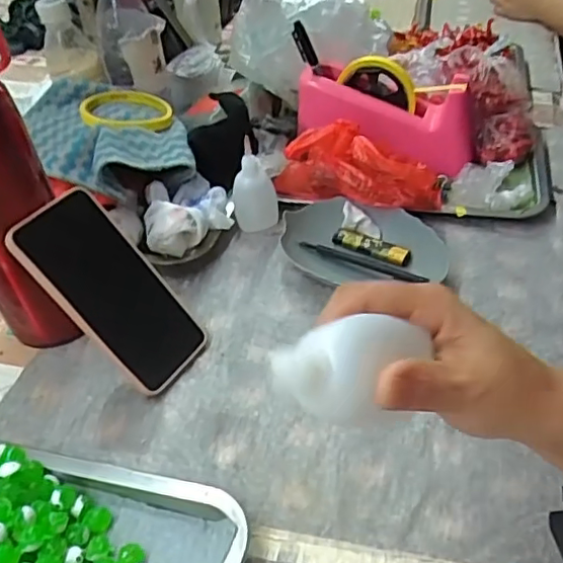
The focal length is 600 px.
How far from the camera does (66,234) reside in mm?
477

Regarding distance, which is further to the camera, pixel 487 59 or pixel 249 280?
pixel 487 59

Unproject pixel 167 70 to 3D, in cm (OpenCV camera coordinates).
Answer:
(-13.5, -25.4, 75.6)

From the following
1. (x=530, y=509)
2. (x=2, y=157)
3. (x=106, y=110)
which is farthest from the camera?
(x=106, y=110)

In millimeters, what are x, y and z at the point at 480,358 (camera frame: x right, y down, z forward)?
(83, 32, 245)

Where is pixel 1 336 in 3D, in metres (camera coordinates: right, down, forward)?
(-0.248, 0.050, 0.562)

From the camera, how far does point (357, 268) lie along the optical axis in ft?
1.88

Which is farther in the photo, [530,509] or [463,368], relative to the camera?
[530,509]

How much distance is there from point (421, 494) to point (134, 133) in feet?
1.42

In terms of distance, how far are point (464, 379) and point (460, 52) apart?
548 millimetres

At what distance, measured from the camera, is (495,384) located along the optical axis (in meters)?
0.24

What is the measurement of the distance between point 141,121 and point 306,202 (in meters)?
0.19

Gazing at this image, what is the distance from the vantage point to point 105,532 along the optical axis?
0.41 metres

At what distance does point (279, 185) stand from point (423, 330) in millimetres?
425

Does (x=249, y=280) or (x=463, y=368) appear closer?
(x=463, y=368)

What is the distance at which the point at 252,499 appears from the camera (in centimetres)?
42.0

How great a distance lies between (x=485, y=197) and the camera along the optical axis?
0.61 m

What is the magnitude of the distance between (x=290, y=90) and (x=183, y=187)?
0.634ft

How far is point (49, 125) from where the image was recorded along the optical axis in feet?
2.14

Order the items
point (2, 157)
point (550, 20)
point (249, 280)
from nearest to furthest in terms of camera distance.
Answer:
point (2, 157)
point (249, 280)
point (550, 20)

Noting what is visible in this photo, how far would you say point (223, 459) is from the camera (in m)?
0.45

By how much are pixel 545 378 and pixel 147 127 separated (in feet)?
1.67

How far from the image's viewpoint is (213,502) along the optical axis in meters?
0.40
